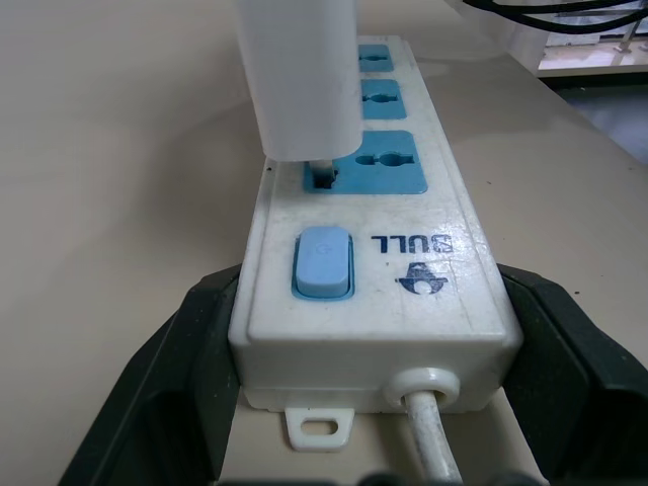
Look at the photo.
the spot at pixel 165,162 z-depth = 17 cm.
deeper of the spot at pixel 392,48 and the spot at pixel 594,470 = The spot at pixel 392,48.
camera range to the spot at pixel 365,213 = 10 cm.
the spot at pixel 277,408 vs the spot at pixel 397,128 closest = The spot at pixel 277,408.
